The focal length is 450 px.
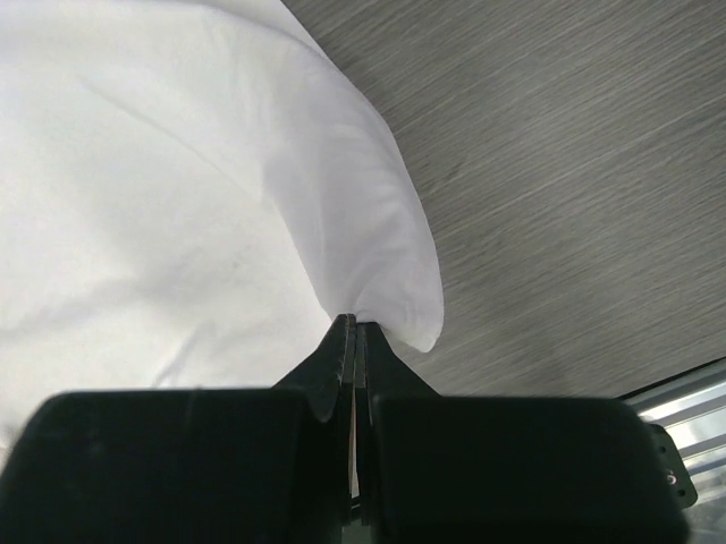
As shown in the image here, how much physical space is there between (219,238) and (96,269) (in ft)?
0.300

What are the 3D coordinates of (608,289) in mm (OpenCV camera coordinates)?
(151, 11, 273)

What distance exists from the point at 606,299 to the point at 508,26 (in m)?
0.170

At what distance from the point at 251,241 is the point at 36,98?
153 mm

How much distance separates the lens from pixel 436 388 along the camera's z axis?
0.306 metres

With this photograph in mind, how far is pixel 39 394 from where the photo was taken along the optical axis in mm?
335

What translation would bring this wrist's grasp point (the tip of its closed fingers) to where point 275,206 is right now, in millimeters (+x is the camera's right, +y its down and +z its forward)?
(-52, -57, 122)

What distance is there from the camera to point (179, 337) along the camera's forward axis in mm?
308

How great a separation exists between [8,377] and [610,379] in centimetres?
43.5

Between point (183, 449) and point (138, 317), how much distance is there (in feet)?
1.019

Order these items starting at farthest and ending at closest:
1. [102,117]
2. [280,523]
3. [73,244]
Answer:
[73,244]
[102,117]
[280,523]

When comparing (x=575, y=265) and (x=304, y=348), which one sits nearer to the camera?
(x=575, y=265)

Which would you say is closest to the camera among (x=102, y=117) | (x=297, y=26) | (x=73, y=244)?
(x=297, y=26)

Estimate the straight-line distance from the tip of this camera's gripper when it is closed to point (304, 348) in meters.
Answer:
0.162

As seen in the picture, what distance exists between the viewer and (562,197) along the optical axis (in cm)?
25.8

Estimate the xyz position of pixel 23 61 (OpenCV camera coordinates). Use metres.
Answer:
(-0.200, -0.123, 0.258)

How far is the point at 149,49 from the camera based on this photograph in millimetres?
250

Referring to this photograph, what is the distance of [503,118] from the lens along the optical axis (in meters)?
0.247

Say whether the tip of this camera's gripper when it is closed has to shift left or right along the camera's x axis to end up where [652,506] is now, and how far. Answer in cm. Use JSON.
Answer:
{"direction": "right", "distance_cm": 2.2}

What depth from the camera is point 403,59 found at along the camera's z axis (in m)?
0.241

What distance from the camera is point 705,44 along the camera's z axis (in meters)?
0.227

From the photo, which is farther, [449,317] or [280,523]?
[449,317]

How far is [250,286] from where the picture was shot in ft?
0.957

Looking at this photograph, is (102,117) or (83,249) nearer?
(102,117)

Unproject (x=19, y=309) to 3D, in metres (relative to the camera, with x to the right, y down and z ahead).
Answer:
(-0.245, 0.027, 0.313)

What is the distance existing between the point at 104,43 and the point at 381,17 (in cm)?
15.8

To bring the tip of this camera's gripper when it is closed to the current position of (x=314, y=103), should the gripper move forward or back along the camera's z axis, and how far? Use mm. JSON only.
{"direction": "forward", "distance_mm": 83}
